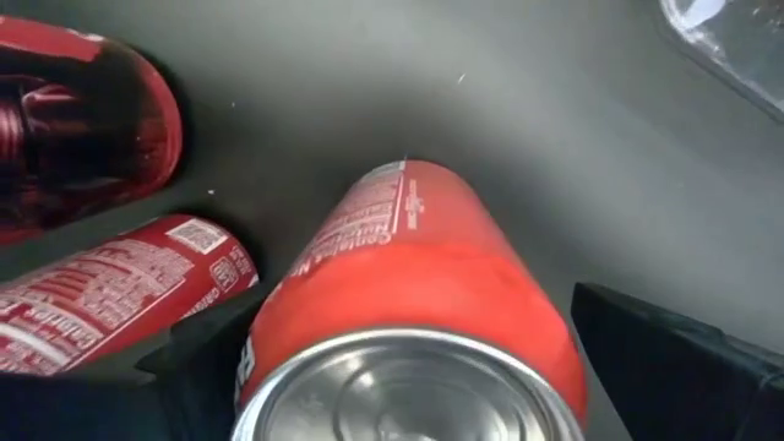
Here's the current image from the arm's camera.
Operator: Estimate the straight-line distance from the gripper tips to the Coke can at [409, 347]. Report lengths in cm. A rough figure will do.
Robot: Approximately 5cm
